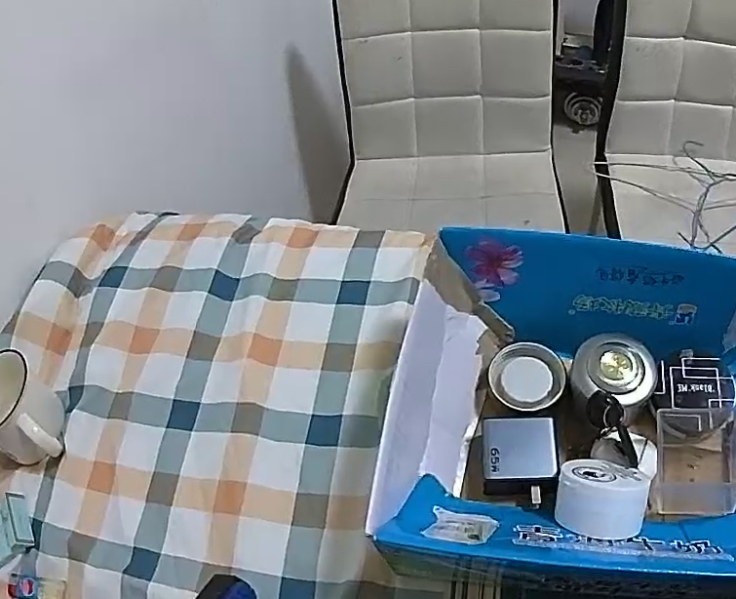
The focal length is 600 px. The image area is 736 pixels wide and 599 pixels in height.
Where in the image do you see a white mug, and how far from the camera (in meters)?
[11,408], 0.502 meters

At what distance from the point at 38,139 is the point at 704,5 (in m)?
1.08

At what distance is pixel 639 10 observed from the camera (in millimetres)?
920

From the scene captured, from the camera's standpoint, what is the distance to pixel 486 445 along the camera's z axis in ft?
1.45

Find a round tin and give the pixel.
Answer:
(524, 379)

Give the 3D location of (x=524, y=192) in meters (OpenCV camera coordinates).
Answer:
(0.292, -0.210, 1.107)

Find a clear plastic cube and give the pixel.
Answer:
(698,464)

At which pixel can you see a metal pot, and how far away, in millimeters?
(615, 367), 444 millimeters

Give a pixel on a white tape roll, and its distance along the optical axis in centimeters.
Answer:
[598, 499], 37.0 centimeters

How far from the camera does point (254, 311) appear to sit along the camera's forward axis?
607mm

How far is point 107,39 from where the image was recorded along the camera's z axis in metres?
0.70

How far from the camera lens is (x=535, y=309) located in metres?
0.50

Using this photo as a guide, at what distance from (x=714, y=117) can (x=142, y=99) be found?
3.439ft

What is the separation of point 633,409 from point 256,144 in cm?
94.1

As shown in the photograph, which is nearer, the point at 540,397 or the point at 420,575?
the point at 420,575

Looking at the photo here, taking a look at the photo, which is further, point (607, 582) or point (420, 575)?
point (420, 575)

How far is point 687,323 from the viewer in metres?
0.46

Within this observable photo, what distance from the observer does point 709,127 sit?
41.59 inches

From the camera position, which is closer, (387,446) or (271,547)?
(387,446)

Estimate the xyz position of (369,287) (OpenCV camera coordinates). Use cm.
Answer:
(0.2, -1.2, 60.4)

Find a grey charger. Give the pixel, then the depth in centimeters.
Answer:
(520, 452), 43.5 centimeters

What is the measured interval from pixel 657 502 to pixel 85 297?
2.086ft

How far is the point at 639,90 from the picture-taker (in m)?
1.03
